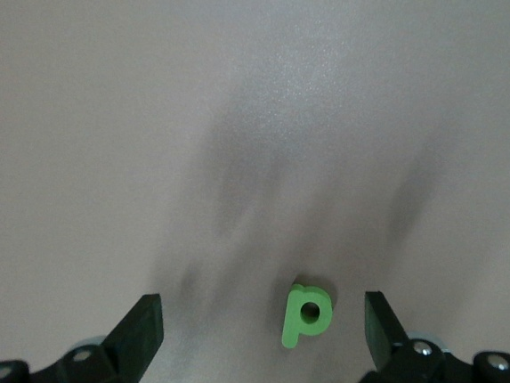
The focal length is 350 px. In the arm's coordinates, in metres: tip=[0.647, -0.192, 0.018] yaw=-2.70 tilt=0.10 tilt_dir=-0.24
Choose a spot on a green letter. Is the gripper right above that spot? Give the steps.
Green letter: at (309, 304)
Where the gripper would land: (269, 281)
Offset right in the image ≈ 0.022 m
Offset up in the image ≈ -0.012 m
Image right, in the arm's axes = (cos(yaw), sin(yaw)) = (cos(-2.70), sin(-2.70)) = (-0.904, -0.427)
Image up, in the arm's axes = (-sin(yaw), cos(yaw)) = (0.427, -0.904)
Move = offset right × image right + offset up × image up = 0.022 × (-0.904, -0.427) + (-0.012) × (0.427, -0.904) = (-0.025, 0.001) m
Target = tip + move = (0.647, -0.192) + (-0.025, 0.001) = (0.622, -0.191) m
Length of the move = √((-0.025)² + 0.001²) = 0.025 m
Lined up (within 0.02 m)? 0.025 ≥ 0.02, so no
